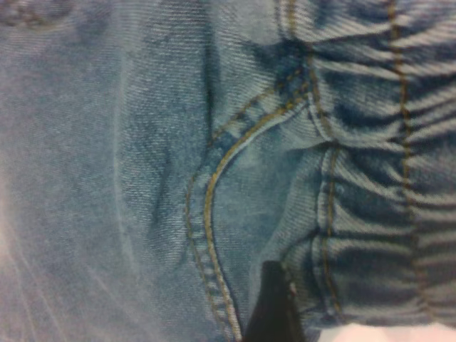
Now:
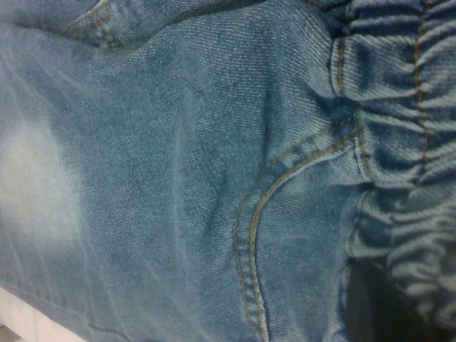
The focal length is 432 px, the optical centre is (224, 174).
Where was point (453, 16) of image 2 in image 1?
out of view
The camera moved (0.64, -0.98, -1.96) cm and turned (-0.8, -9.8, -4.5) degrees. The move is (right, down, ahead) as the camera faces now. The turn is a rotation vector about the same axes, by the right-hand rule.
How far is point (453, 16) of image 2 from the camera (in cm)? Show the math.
In image 1: out of view, so can't triangulate
Depth ≈ 10.5 cm
